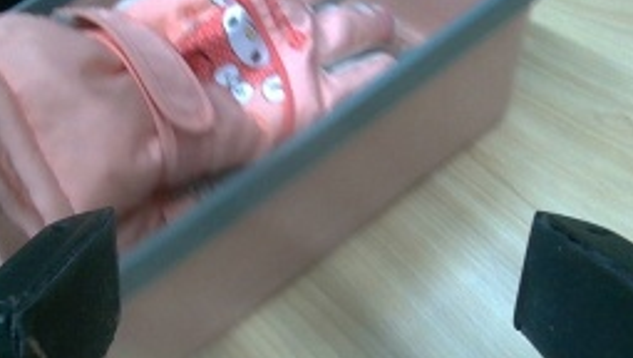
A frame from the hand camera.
Find the bin. Give the pixel, then the depth in meters. It may not be in the frame, in which case answer "NOT_FOUND". (336,170), 0.21 metres
